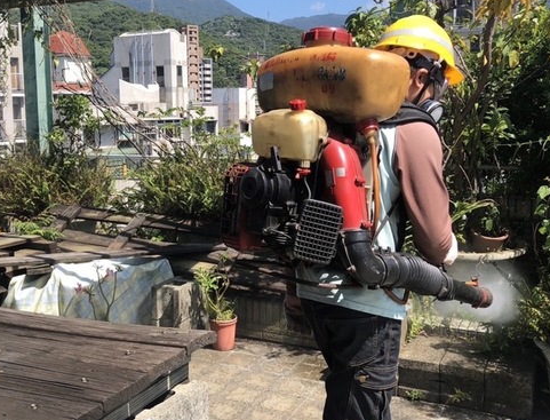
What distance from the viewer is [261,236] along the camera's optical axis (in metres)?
2.34

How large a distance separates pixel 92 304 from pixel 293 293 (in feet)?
8.32

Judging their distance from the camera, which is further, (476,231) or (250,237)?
(476,231)

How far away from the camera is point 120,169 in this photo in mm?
7418

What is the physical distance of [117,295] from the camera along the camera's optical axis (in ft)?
16.0

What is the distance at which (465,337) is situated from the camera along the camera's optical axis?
435 cm

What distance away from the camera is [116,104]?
7.68 meters

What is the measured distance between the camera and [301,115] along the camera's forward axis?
217cm

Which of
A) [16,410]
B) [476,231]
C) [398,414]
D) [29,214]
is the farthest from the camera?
[29,214]

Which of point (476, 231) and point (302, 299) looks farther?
point (476, 231)

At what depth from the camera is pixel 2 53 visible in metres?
7.64

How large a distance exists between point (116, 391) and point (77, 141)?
5.95 metres

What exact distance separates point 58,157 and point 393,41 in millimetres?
5513

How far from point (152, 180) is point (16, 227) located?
1409mm

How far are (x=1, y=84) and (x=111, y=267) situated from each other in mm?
4189

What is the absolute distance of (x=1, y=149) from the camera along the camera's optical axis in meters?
7.45

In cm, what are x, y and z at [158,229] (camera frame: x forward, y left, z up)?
(599, 111, -19)

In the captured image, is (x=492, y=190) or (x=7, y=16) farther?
(x=7, y=16)

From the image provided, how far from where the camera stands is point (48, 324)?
286 centimetres

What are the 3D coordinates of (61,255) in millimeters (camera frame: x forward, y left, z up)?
(5086, 1740, -372)

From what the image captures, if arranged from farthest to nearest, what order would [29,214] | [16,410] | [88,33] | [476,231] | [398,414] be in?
[88,33], [29,214], [476,231], [398,414], [16,410]

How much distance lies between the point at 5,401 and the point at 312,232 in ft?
3.81

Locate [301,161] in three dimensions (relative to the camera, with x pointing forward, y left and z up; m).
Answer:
(2.21, -0.09, 0.17)
